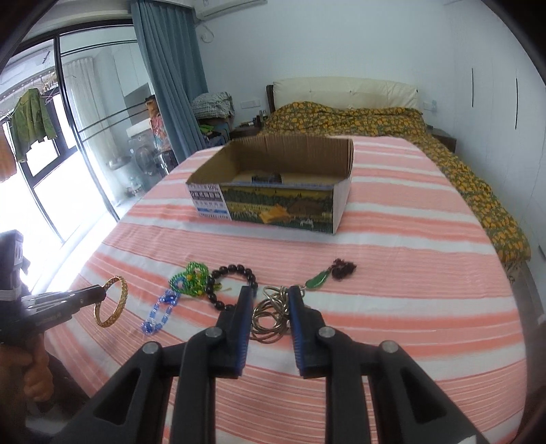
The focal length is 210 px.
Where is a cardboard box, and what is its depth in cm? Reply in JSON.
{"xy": [298, 198], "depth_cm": 29.5}
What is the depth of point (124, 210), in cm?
240.8
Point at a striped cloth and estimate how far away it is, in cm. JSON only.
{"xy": [429, 286], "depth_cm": 21.1}
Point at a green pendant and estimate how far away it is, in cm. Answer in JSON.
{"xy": [319, 279], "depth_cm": 25.7}
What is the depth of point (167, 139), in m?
1.647
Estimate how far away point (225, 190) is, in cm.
33.9
